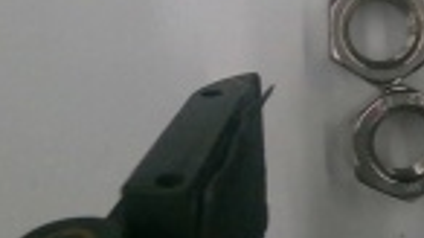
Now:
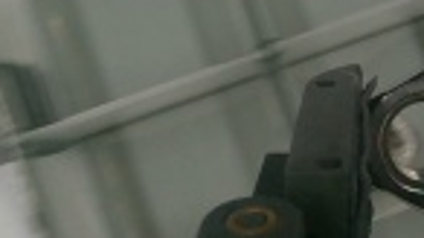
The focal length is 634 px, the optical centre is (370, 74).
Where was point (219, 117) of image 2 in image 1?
out of view
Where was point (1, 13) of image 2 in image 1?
out of view
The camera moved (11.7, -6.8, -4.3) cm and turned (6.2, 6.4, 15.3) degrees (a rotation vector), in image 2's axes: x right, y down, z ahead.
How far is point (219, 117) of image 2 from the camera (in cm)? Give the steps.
Match in image 1: out of view, so can't triangulate
Depth by eye: about 19.3 cm
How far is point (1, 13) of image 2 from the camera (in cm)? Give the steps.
Match in image 1: out of view, so can't triangulate
Depth by eye: about 18.8 cm
